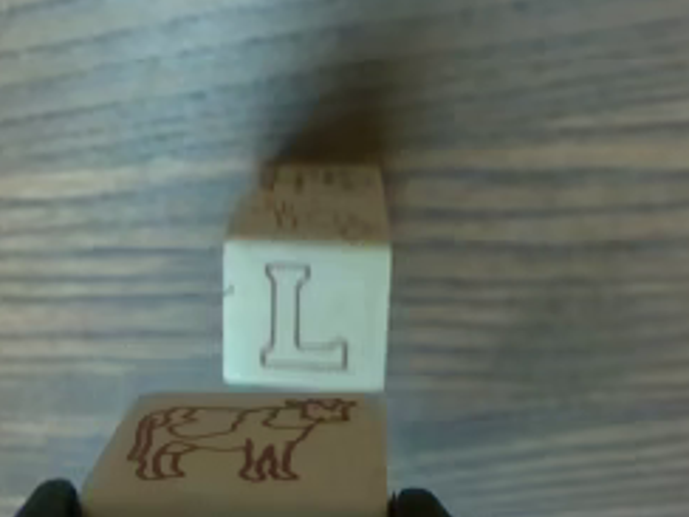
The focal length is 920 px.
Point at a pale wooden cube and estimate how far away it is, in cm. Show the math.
Location: (309, 244)
Edges: (223, 272), (386, 281)
Apparent size = √((386 - 223)² + (281 - 272)²) = 163 px
True size ≈ 2.9 cm
Depth = focal length · true size / apparent size = 920 · 2.9 / 163 = 16.4 cm
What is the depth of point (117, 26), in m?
0.215
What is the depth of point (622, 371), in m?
0.227
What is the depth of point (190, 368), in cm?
23.6
